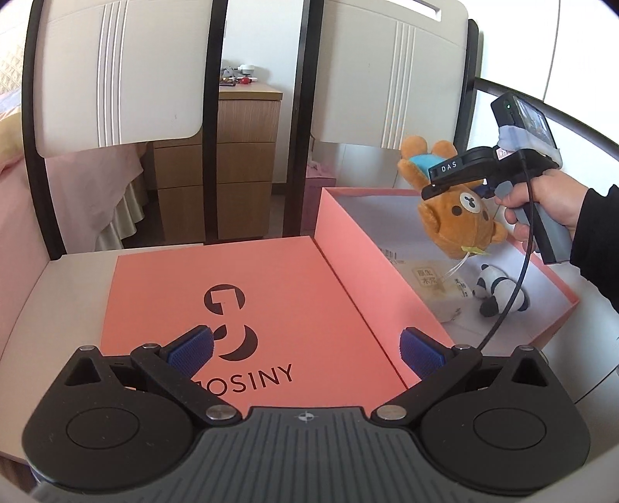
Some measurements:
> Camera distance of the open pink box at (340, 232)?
0.376 m
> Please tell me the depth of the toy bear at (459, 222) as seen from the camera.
0.309 m
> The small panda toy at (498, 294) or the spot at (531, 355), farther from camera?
The small panda toy at (498, 294)
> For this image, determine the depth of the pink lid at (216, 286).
0.343 m
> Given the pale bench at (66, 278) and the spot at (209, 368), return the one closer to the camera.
The spot at (209, 368)
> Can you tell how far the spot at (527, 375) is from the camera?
0.071 m
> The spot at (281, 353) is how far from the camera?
0.280 m
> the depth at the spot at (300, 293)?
0.354 m
